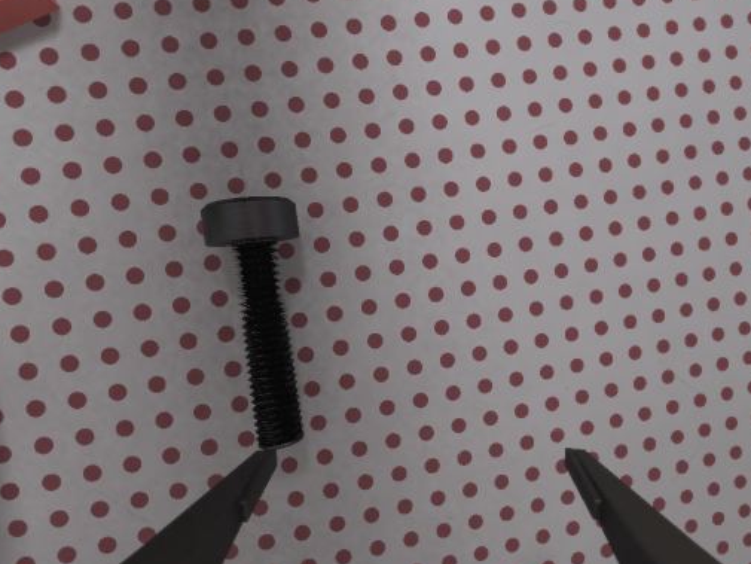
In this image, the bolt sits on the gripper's left.
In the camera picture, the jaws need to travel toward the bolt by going up.
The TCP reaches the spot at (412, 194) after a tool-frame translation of 0.2 inches left, 3.0 inches up and 4.1 inches forward.
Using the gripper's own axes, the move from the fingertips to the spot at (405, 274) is 0.3 inches left, 1.5 inches up and 3.9 inches forward.
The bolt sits 7.7 inches from the camera.
